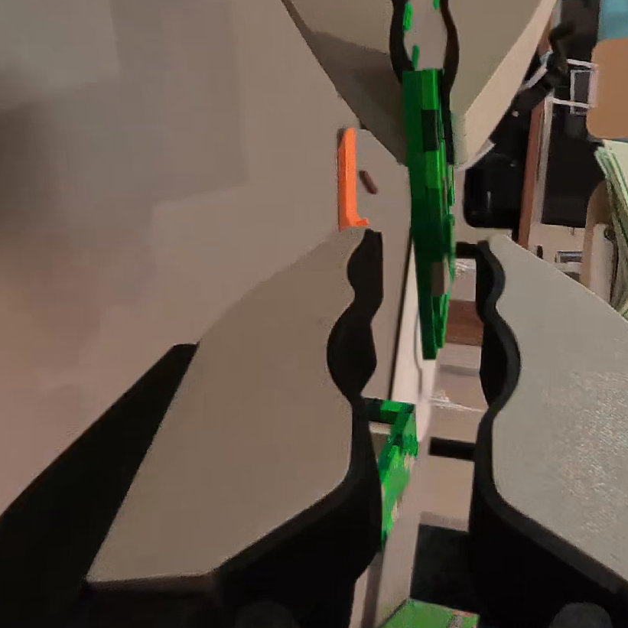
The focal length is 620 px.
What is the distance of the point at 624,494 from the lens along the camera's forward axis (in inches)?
2.63

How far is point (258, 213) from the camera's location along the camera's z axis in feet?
0.889

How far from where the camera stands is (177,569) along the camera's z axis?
0.068 metres

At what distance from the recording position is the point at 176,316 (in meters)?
0.227

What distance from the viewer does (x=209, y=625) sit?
0.219ft

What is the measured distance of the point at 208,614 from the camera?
0.066 m

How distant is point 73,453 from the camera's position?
0.273ft

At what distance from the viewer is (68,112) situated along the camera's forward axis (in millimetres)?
173

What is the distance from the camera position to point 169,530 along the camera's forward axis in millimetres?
72
